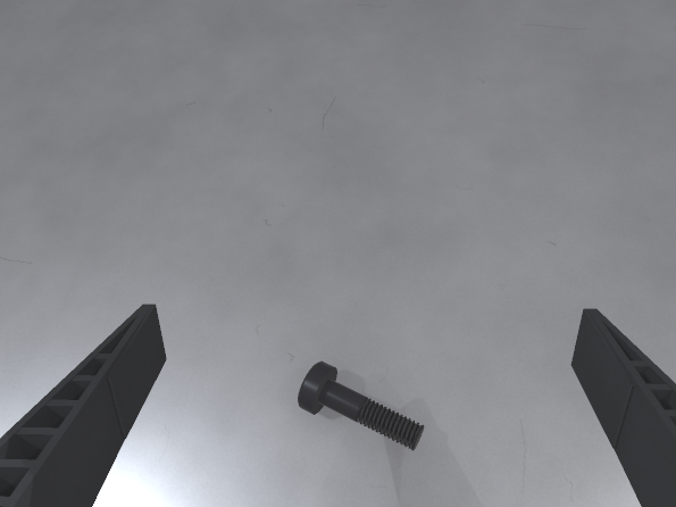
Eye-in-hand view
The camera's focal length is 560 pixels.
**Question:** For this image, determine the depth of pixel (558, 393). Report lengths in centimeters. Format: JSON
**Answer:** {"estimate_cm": 20.7}

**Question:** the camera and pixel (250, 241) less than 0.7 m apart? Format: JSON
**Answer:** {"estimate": true}

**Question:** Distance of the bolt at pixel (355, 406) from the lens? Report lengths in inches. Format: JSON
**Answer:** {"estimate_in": 7.8}

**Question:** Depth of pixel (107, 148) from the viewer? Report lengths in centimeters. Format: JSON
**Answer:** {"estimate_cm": 30.8}

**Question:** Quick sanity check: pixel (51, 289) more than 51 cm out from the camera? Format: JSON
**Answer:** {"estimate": false}

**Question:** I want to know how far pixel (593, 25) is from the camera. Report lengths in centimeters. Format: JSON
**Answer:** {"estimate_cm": 31.7}

